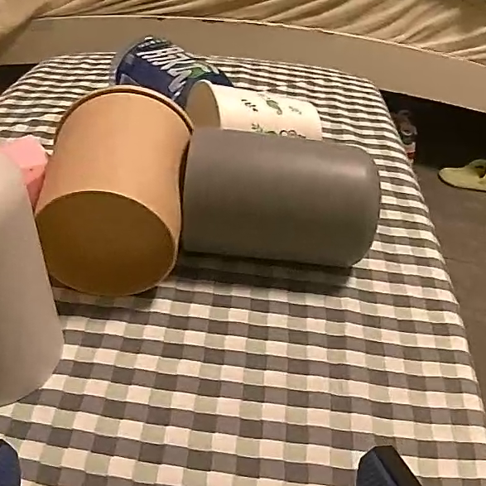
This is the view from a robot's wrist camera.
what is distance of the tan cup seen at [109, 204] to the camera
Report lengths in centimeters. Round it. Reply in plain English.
The camera is separated from the tan cup seen at [109, 204] by 22 centimeters.
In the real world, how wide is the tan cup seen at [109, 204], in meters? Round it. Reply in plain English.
The real-world width of the tan cup seen at [109, 204] is close to 0.07 meters.
